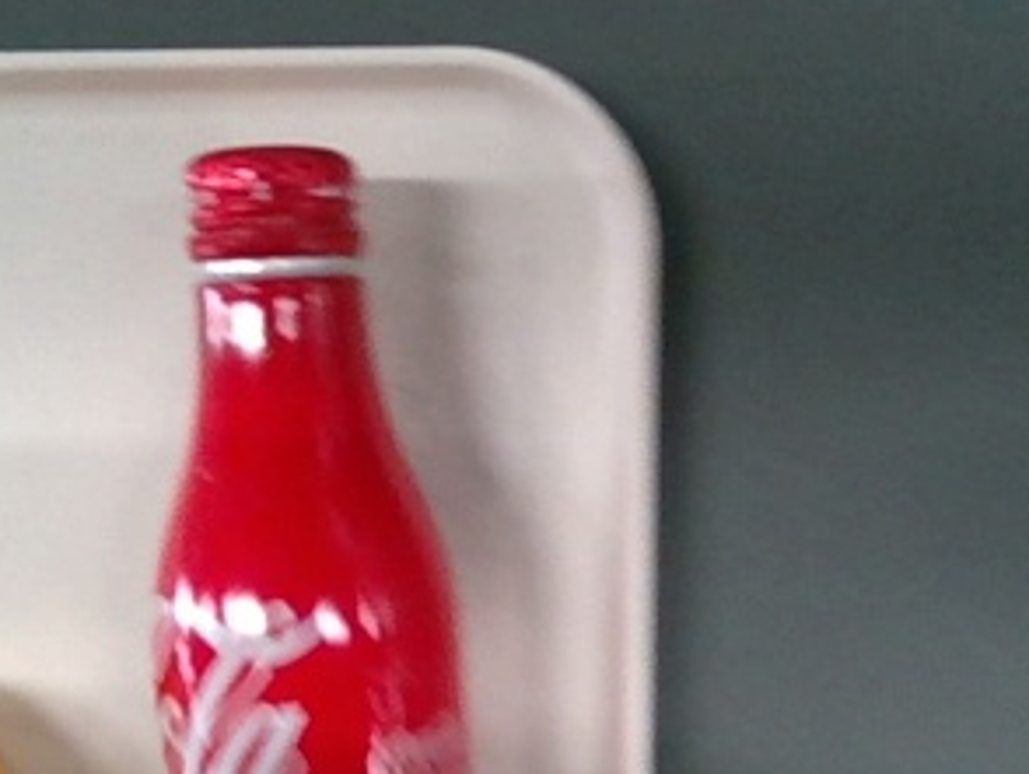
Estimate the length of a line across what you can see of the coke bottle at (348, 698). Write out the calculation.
Actual size ≈ 4.8 cm
Endpoints: (161, 717), (460, 687)
Size in the image = √((460 − 161)² + (717 − 687)²) = 301 px
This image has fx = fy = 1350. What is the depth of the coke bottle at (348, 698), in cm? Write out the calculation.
Depth = focal length × actual size ÷ size in the image = 1350 × 4.8 ÷ 301 = 21.5 cm
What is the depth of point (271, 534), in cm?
21.0
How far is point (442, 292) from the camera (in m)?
0.255
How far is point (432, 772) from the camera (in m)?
0.221
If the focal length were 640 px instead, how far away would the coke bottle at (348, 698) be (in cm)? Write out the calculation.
Depth = focal length × actual size ÷ size in the image = 640 × 4.8 ÷ 301 = 10.2 cm
